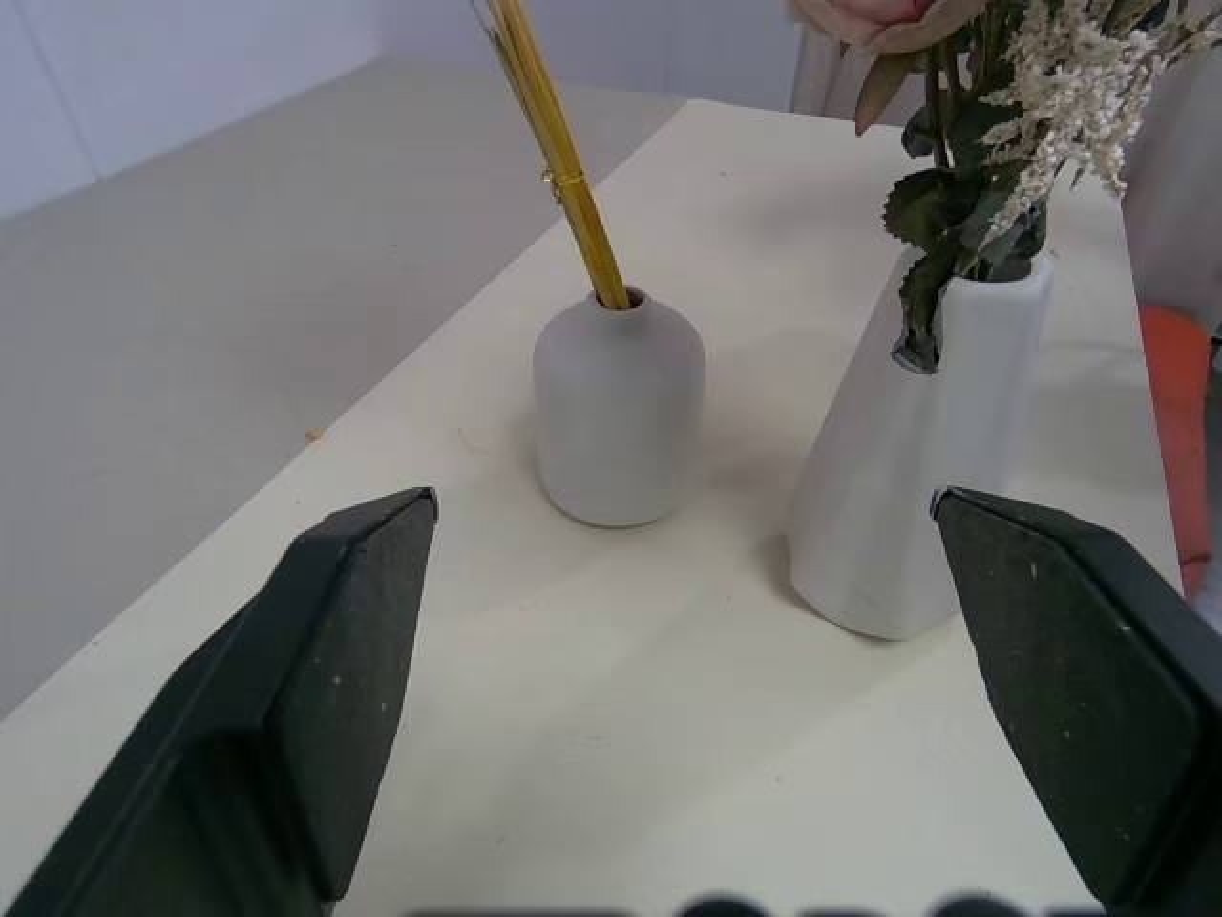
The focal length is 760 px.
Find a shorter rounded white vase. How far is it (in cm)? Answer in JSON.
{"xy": [617, 371], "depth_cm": 24.8}
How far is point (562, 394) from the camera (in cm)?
25.9
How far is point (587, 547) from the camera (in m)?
0.296
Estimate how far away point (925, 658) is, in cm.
25.4
